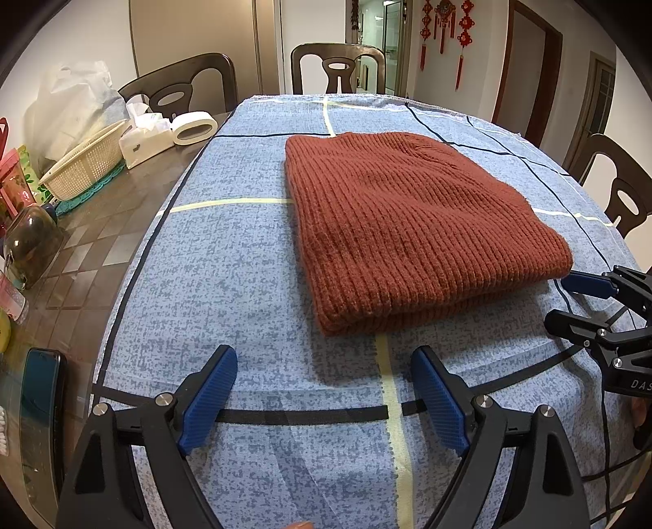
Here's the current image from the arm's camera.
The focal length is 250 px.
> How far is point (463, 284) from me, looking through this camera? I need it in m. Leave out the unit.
0.103
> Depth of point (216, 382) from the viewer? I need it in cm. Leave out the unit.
8.9
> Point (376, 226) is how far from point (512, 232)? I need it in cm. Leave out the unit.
9.2
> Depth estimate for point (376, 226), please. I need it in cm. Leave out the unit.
11.7
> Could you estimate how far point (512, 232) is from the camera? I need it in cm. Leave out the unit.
12.0
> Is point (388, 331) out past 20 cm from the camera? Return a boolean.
False
